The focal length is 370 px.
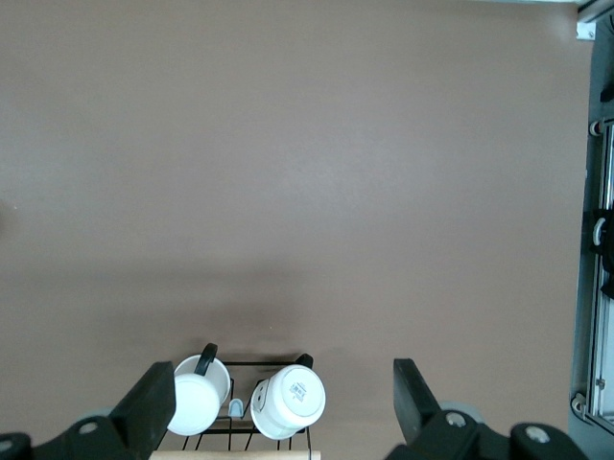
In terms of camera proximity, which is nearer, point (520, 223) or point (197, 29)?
point (197, 29)

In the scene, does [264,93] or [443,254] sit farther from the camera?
[443,254]

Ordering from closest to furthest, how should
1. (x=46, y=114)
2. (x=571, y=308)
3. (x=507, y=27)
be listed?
(x=46, y=114) < (x=507, y=27) < (x=571, y=308)

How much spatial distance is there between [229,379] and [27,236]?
0.428m

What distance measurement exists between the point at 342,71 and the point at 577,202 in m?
0.510

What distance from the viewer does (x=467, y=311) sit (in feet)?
2.302

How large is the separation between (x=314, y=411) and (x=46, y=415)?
494 mm

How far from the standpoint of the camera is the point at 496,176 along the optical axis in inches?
27.06

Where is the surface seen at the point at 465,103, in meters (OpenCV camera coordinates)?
(0.285, -0.233, 0.673)

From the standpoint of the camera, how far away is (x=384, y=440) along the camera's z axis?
708 mm

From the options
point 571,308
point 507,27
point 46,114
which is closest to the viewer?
point 46,114

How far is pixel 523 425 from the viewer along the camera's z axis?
99 mm

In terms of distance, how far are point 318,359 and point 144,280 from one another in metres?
0.345

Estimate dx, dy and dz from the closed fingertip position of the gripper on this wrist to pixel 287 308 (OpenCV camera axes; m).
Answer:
(-0.029, 0.080, 0.513)

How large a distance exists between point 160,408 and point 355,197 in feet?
1.867

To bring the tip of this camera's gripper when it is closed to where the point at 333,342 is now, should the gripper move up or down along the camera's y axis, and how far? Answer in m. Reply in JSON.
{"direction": "down", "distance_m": 0.146}

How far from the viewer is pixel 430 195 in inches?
26.81

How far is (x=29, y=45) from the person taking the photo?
0.613 meters

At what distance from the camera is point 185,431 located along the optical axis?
0.510 m

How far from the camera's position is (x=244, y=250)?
26.13 inches

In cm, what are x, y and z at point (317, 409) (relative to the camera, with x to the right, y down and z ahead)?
(1.1, 26.1, 54.1)

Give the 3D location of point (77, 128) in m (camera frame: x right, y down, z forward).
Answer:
(-0.396, -0.175, 0.628)

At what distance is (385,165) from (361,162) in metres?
0.044

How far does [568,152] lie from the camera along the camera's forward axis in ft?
2.276

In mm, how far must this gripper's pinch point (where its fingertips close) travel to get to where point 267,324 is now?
528

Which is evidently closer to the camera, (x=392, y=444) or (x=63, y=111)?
(x=63, y=111)

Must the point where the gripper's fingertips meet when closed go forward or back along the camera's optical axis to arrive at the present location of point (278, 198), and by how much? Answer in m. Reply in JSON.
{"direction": "forward", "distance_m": 0.498}
